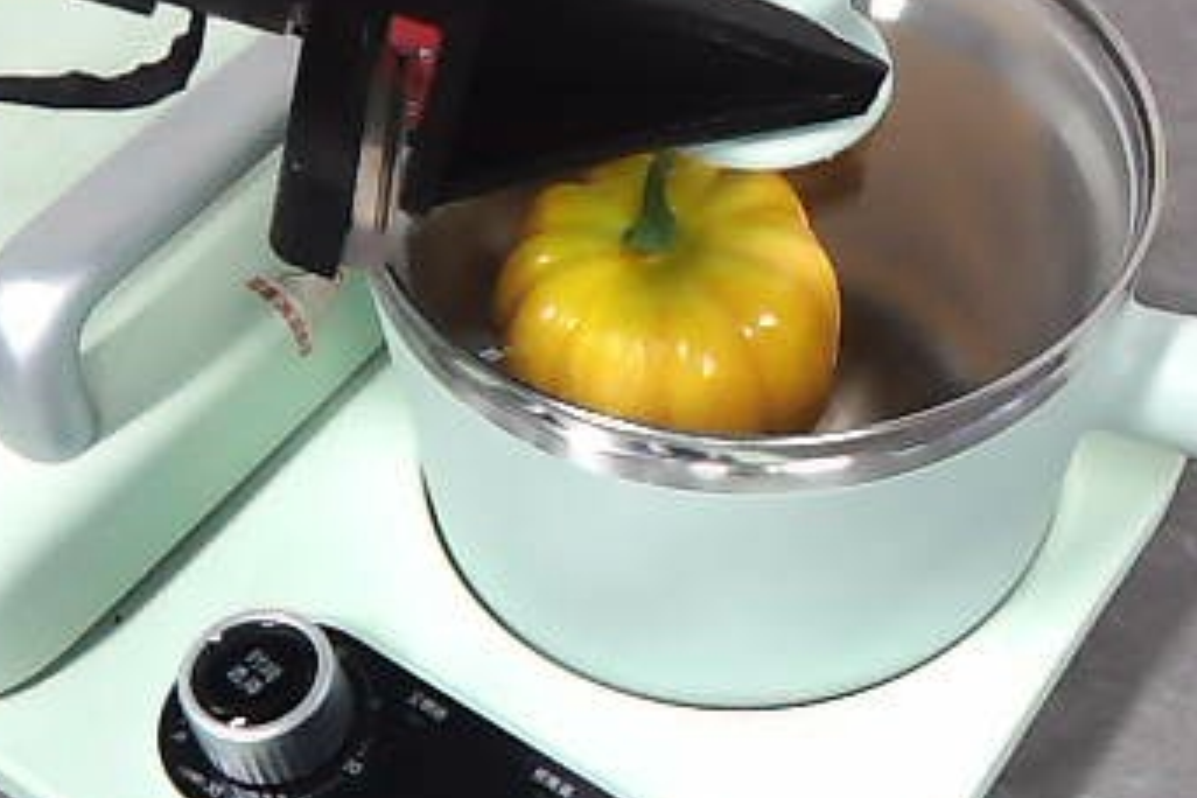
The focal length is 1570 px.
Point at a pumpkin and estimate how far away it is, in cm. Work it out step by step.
Location: (670, 295)
Edges: (508, 262), (841, 325)
Apparent size = √((841 − 508)² + (325 − 262)²) = 339 px
Real size ≈ 7.7 cm
Distance from the camera = focal length × real size / apparent size = 1570 × 7.7 / 339 = 35.7 cm
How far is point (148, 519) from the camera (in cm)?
35.7
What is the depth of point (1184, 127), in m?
0.526
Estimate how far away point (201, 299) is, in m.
0.360
